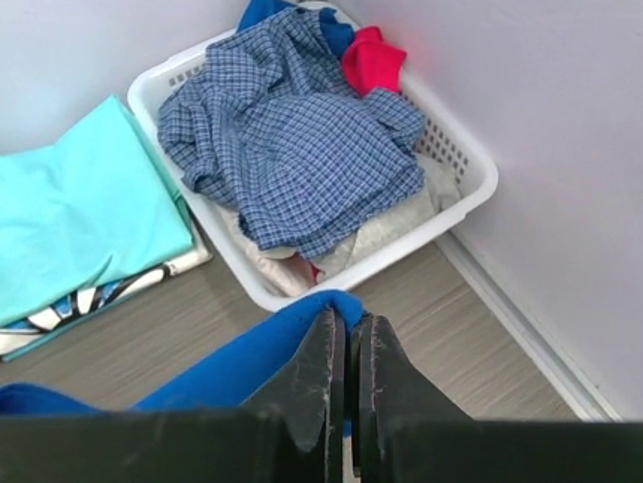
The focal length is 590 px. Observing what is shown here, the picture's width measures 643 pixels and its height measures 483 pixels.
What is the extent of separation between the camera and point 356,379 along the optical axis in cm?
10.4

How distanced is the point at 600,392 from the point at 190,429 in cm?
58.8

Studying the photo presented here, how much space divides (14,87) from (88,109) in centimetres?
8.1

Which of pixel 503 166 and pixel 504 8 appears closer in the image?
pixel 504 8

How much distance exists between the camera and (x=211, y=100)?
0.575m

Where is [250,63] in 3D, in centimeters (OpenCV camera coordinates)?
(-7.1, -18.0, 60.5)

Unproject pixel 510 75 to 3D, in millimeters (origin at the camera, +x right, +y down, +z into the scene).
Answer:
(154, -135, 470)

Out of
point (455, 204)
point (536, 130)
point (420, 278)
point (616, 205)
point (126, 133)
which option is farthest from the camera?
point (126, 133)

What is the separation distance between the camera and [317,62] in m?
0.646

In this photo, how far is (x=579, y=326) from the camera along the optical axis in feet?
1.794

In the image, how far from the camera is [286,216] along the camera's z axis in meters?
0.499

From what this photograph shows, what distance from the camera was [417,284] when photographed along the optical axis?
60.9cm

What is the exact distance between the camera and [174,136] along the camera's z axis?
558 mm

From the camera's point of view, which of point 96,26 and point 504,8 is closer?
point 504,8

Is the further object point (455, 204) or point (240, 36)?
point (240, 36)

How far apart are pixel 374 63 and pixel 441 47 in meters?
0.087

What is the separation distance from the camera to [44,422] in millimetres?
36

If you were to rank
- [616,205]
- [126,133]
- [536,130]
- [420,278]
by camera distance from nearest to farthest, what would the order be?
1. [616,205]
2. [536,130]
3. [420,278]
4. [126,133]

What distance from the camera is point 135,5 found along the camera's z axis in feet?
2.087

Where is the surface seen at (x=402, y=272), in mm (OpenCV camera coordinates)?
(87, 34, 619)

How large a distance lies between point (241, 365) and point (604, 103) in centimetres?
34.0

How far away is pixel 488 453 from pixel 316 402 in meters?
0.057

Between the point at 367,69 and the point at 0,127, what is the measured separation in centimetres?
40.0
